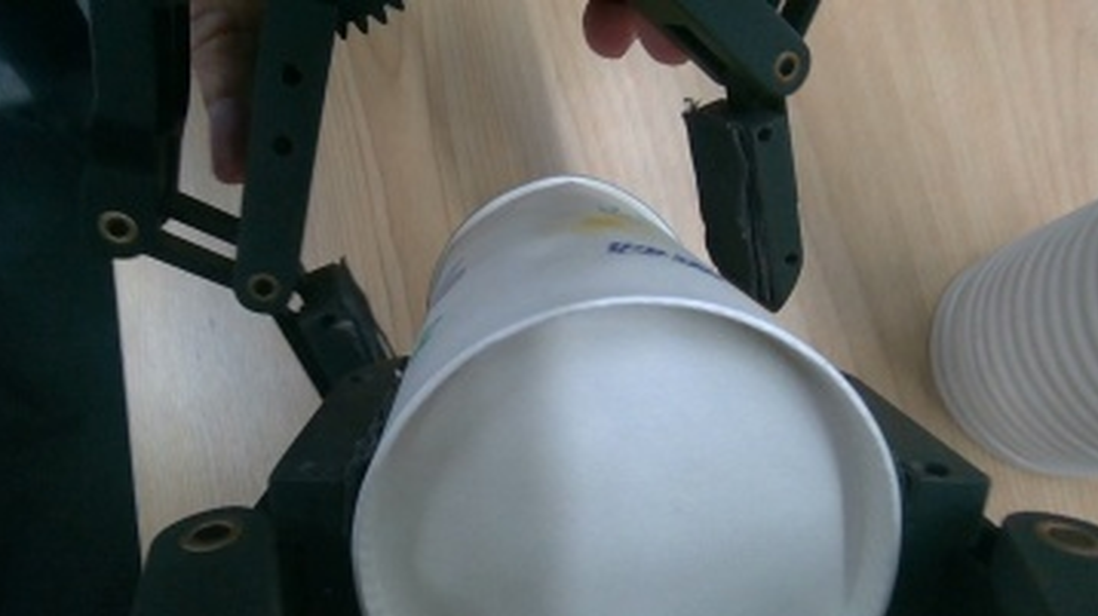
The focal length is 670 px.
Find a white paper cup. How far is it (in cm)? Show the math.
Location: (627, 528)
Edge pixels: (378, 456), (887, 456)
Size in the image = 887 - 378 = 509 px
Physical size ~ 5.3 cm
Depth = focal length * physical size / size in the image = 670 * 5.3 / 509 = 7.0 cm
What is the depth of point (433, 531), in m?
0.071
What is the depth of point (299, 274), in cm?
11.4
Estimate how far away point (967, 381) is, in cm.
18.9
